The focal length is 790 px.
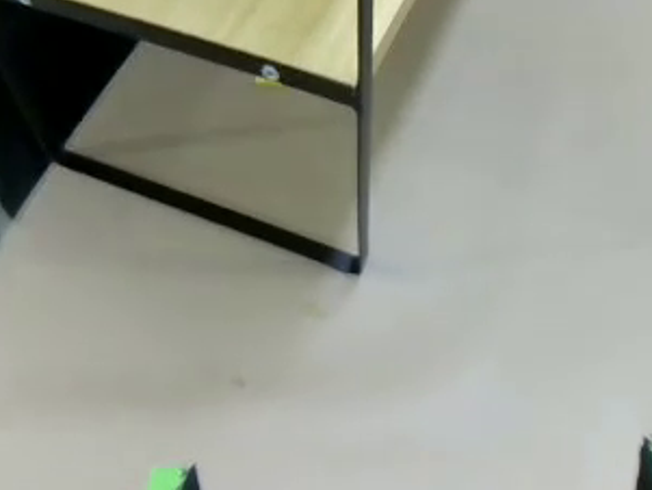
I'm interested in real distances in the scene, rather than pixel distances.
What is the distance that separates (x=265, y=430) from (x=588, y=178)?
0.24 meters

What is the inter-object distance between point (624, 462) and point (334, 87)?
0.25 metres

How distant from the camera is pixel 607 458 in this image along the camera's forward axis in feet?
1.25

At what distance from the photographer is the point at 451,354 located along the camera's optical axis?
408 mm

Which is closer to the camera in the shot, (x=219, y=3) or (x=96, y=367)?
(x=219, y=3)

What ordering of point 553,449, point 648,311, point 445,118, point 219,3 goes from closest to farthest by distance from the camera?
point 219,3 → point 553,449 → point 648,311 → point 445,118

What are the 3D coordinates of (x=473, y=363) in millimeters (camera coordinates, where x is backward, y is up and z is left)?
(-406, -62, -77)

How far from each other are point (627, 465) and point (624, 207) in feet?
0.51

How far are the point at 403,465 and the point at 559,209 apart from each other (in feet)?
0.58

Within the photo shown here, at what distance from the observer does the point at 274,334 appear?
16.32 inches

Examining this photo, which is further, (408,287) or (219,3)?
(408,287)

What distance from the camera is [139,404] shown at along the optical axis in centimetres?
39.8

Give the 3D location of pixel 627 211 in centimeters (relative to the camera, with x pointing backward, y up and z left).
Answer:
(-44.8, 2.0, -18.0)

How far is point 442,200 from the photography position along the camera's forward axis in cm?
45.2

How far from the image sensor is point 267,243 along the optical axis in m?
0.44

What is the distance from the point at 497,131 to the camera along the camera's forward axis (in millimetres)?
474

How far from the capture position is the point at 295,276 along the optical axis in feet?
1.41

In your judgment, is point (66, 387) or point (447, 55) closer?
point (66, 387)

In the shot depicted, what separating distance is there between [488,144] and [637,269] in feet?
0.39

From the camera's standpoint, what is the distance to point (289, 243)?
43.6 cm

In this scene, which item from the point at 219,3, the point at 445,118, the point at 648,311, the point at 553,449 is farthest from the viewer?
the point at 445,118

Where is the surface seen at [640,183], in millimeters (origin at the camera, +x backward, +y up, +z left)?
(-457, 38, -193)

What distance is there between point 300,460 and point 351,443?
0.091 ft
